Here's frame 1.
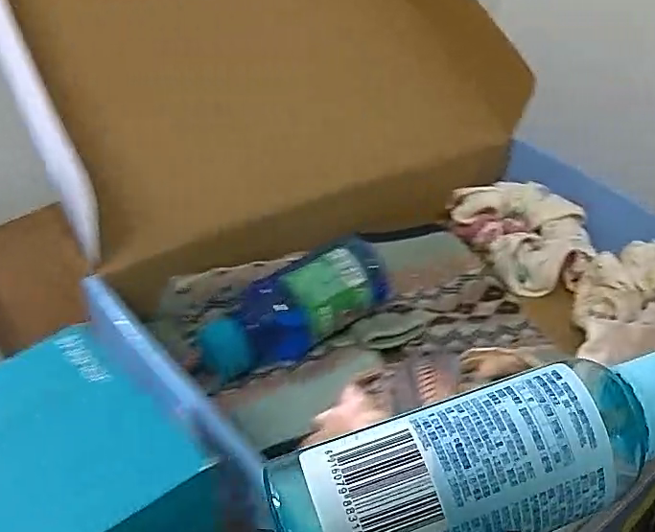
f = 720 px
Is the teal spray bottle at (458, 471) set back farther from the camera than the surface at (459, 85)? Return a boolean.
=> false
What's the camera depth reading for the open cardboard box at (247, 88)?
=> 17.4 inches
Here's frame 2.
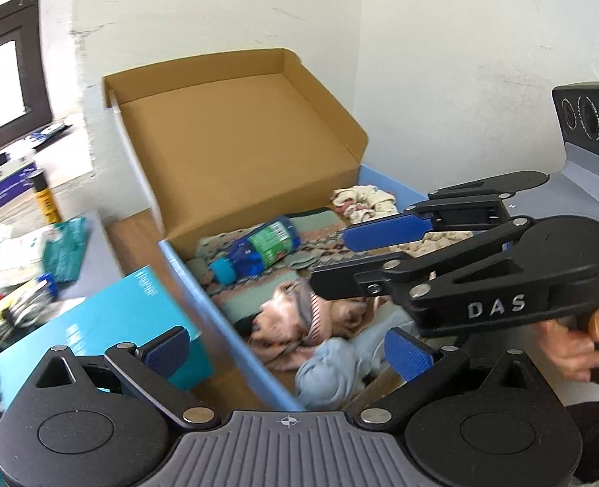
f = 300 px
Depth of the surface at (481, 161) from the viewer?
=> 19.5 inches
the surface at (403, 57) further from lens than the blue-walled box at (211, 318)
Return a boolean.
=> true
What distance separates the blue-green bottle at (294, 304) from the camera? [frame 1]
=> 13.8 inches
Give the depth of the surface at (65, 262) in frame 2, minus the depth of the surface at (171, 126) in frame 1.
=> -4.8 inches
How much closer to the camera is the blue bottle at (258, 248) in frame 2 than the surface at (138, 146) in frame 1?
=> 3.1 inches
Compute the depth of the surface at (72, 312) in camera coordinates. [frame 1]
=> 15.9 inches
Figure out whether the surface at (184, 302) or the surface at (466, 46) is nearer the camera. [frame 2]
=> the surface at (184, 302)
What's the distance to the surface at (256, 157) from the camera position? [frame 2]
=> 15.7 inches
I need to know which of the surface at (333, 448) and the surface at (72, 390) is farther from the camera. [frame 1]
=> the surface at (72, 390)
